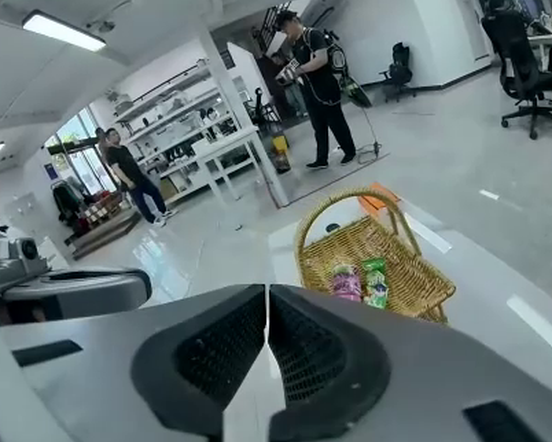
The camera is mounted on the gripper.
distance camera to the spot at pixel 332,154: 2.437 meters.
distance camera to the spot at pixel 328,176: 2.040 meters.
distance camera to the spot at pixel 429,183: 1.282 meters.
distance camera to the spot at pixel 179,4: 1.809 meters.
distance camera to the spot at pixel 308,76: 1.603 meters.
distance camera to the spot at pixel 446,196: 1.110 meters.
